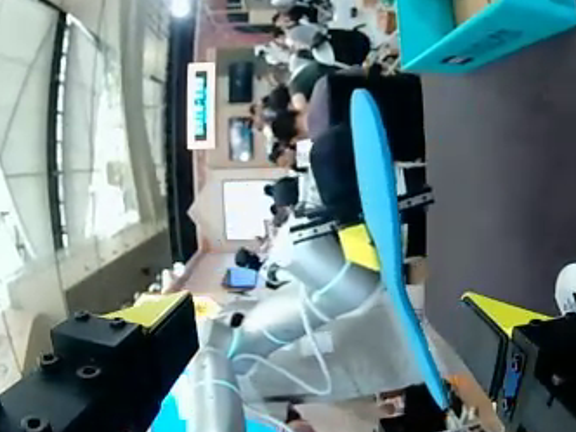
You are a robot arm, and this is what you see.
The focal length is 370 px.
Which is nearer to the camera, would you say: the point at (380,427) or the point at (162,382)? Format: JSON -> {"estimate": "point at (162,382)"}
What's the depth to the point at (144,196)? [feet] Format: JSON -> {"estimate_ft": 23.6}
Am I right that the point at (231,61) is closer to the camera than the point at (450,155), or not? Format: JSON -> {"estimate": false}
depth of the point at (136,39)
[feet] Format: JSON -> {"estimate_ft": 19.3}
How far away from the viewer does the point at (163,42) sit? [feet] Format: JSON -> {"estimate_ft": 22.1}
